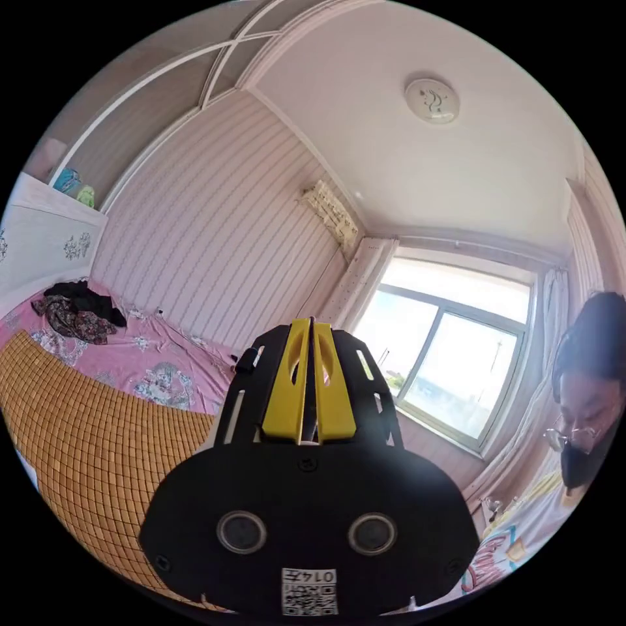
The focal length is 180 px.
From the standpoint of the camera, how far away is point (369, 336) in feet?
7.503

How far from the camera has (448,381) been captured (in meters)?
1.463

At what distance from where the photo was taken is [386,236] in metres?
2.442

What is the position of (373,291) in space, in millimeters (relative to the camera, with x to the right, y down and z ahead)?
(749, -353, 2285)

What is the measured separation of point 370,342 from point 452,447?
4.837 ft

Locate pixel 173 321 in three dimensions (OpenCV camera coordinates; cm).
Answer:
(-128.7, 2.3, 137.1)

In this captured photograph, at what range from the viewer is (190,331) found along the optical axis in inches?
58.77

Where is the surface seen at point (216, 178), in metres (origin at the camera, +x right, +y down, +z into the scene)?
(-0.886, -1.251, 1.211)

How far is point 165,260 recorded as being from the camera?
1188 millimetres

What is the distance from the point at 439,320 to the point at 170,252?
281.5 centimetres

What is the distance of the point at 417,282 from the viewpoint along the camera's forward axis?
2.280 meters

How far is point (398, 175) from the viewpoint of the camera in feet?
5.180

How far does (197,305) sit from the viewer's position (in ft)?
4.889

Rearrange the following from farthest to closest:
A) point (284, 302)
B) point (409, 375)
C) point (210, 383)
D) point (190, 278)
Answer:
point (284, 302) → point (409, 375) → point (190, 278) → point (210, 383)

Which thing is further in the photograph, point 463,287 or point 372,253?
point 372,253

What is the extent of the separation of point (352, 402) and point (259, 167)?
2.126 meters

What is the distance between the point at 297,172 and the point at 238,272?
1.325m

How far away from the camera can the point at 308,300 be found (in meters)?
2.311

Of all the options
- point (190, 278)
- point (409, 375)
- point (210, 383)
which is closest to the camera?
point (210, 383)

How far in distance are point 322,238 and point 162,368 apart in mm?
2096

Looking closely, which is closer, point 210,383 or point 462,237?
point 210,383

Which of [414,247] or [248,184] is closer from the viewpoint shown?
[248,184]

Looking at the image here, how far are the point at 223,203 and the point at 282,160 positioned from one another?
843 mm
